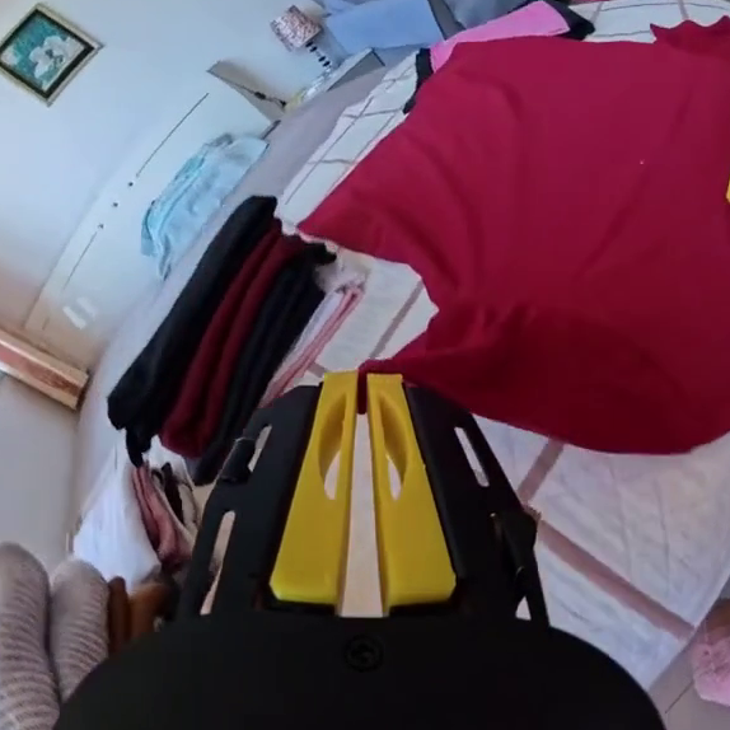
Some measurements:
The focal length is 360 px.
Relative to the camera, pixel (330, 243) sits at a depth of 549 mm.
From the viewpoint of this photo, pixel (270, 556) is 65 mm away.
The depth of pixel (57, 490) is 1072 mm.
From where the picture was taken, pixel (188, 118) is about 1645 mm away.
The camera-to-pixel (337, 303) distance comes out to 424 mm.
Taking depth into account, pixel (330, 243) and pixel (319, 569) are 541 mm apart.
